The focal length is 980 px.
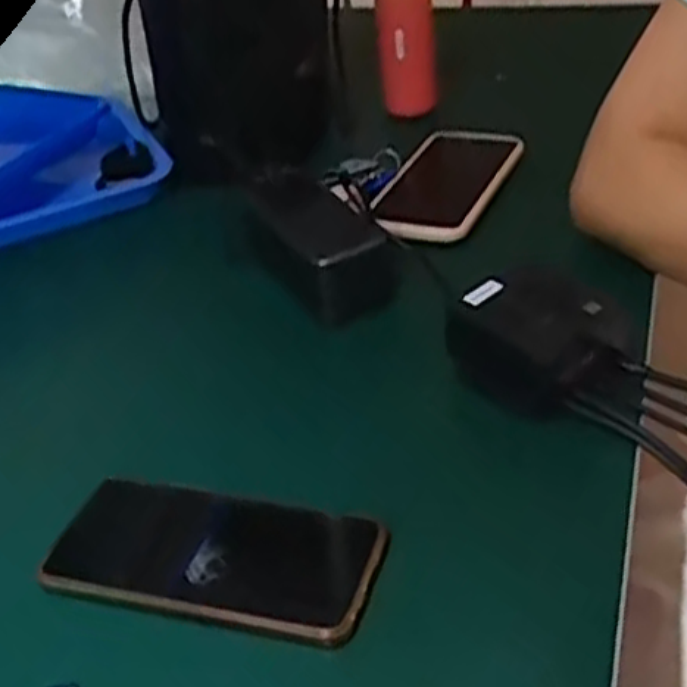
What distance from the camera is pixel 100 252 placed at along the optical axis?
74.6 centimetres

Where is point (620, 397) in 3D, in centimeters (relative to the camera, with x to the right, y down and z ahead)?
(15.3, 3.0, 54.0)

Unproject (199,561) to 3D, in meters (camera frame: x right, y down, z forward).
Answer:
(-0.164, 0.248, 1.112)

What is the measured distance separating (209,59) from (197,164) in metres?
0.08

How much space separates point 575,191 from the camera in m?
0.69

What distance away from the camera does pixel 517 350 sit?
54.5 centimetres

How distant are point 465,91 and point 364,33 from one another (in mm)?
109

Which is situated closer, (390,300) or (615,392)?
(615,392)

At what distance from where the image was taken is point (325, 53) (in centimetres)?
83.3

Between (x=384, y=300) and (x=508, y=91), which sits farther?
(x=508, y=91)

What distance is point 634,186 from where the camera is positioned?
643 mm

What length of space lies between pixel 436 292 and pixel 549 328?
11.1 cm

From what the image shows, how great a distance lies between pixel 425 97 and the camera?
0.87 m

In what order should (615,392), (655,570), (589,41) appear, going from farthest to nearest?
(589,41) → (655,570) → (615,392)

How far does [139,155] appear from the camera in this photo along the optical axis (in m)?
0.83

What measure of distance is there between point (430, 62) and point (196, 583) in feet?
2.04

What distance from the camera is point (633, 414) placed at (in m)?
0.54

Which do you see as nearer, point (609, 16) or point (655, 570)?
point (655, 570)

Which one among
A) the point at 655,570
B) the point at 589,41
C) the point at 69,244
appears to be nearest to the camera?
the point at 655,570

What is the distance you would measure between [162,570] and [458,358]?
25.41 inches

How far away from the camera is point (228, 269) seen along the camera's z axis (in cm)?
72.1

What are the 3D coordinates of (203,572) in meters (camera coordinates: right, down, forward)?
(-0.160, 0.263, 1.115)
